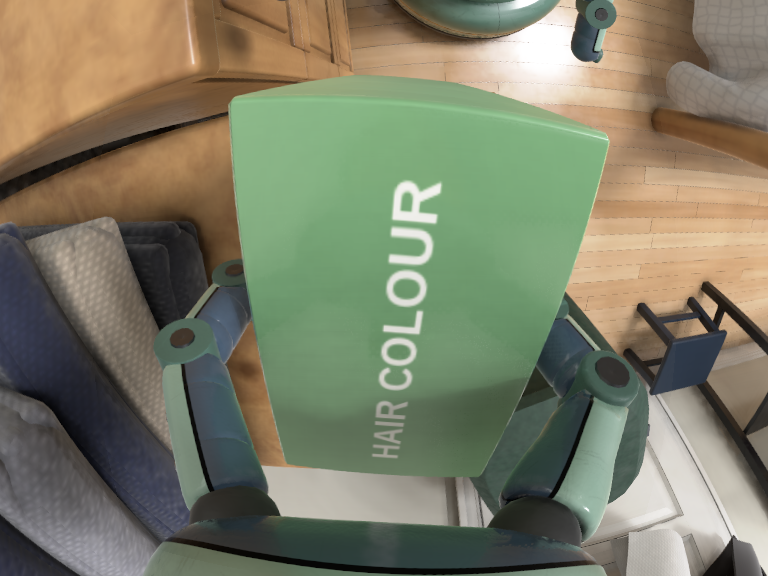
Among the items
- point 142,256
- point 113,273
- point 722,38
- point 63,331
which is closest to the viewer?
point 63,331

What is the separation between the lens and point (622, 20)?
723 mm

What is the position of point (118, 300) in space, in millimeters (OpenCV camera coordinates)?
(-175, 8, 203)

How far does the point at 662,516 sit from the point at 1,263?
141.0cm

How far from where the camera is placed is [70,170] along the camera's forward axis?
260 millimetres

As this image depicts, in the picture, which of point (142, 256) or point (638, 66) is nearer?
point (142, 256)

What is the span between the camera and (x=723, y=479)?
789 mm

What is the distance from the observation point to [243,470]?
0.042m

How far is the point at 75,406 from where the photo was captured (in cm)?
16.1

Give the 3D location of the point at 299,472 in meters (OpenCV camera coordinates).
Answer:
(-0.195, 0.426, 0.778)

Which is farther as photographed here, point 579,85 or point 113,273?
point 579,85

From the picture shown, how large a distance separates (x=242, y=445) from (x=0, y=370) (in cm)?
21.1

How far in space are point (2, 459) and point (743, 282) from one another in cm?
203.5

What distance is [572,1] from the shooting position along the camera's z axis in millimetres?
720

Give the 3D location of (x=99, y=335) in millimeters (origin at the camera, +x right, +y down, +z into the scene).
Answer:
(-186, 31, 195)

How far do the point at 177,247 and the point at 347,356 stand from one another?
0.805ft

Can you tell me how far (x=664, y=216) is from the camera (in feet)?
3.313

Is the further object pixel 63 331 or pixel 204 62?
pixel 63 331

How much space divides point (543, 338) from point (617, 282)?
4.407ft

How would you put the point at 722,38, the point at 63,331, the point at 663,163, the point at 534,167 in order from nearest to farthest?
the point at 534,167, the point at 63,331, the point at 722,38, the point at 663,163

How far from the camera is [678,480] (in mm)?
832

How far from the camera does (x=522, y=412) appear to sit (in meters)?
0.502

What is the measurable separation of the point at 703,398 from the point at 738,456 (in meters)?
0.323
